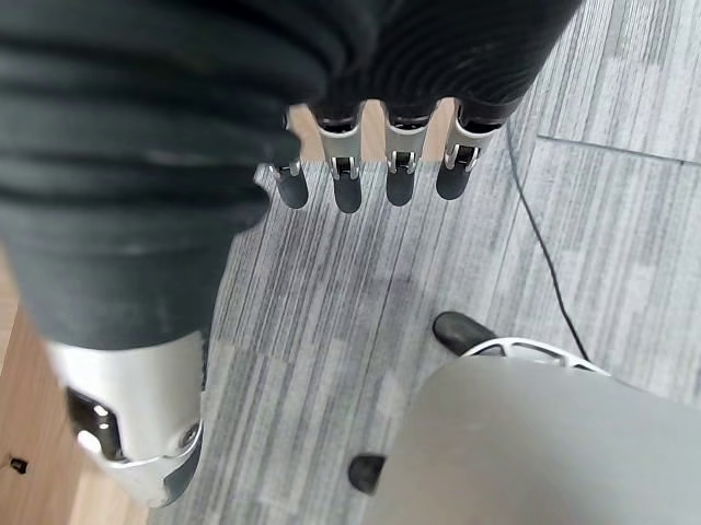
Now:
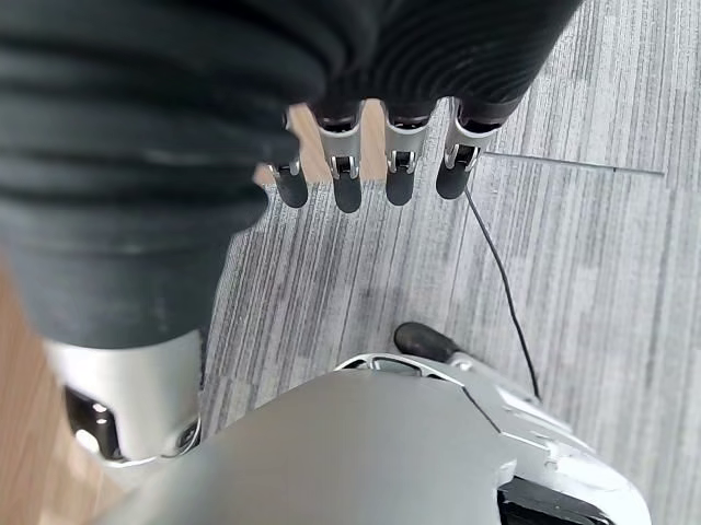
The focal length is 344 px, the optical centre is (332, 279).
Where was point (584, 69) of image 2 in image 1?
[657, 53]
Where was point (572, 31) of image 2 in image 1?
[647, 11]
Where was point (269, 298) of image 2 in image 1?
[309, 278]
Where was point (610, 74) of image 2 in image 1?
[685, 60]
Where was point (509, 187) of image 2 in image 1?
[567, 175]
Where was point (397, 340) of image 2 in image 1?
[435, 329]
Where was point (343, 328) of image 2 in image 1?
[381, 313]
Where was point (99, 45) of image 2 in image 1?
on the gripper
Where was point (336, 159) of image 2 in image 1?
on the gripper
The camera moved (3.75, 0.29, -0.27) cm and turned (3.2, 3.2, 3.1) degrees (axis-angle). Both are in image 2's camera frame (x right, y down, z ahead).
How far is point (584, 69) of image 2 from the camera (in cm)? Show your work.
Match in image 1: (657, 53)
Lens distortion: too large to triangulate
Depth by eye: about 60.4 cm
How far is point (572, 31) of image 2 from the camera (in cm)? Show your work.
Match in image 1: (647, 11)
Lens distortion: too large to triangulate
Depth by eye: about 61.2 cm
